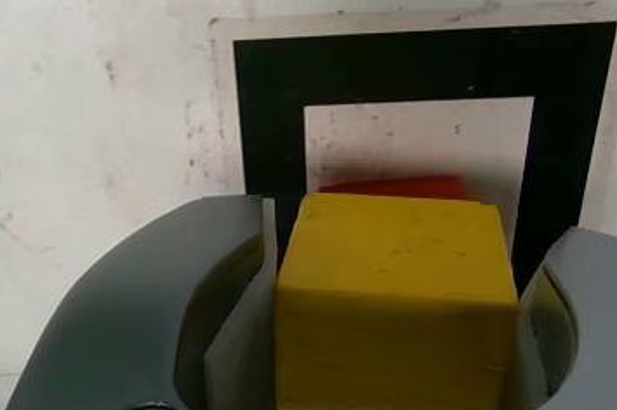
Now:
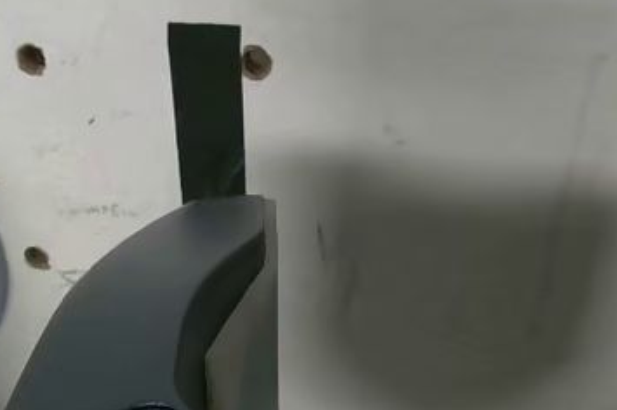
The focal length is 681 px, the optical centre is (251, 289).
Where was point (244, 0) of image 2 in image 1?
out of view
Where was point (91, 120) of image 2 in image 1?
out of view
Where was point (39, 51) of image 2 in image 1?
out of view
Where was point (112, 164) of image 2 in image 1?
out of view
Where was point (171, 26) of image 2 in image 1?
out of view
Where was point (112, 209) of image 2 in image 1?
out of view
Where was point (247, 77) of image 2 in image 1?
out of view
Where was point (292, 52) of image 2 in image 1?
out of view
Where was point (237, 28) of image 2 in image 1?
out of view
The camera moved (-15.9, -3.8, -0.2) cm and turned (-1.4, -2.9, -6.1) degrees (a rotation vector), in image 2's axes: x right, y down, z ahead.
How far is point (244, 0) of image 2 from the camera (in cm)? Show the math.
Match in image 1: out of view, so can't triangulate
Depth ≈ 17.7 cm
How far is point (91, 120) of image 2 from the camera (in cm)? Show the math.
Match in image 1: out of view, so can't triangulate
Depth ≈ 20.2 cm
